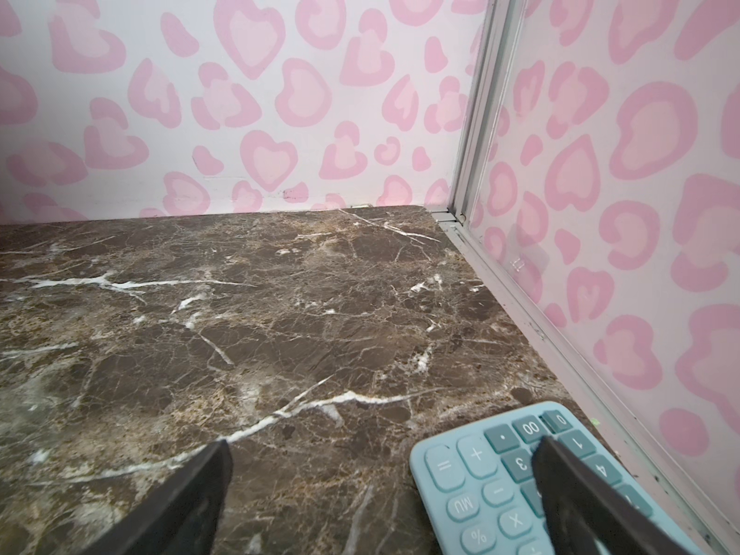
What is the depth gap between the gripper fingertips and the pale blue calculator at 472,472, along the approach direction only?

5.3 cm

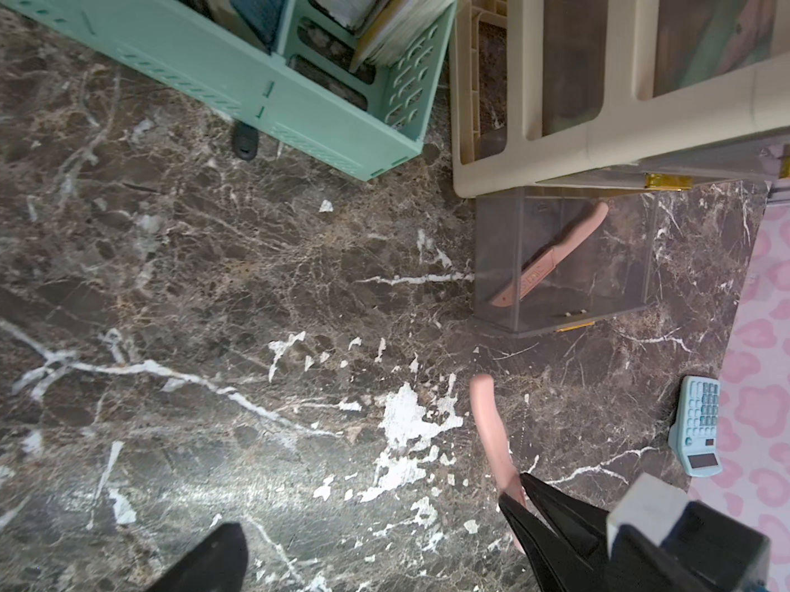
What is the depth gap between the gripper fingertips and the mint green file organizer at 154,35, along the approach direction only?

15.4 cm

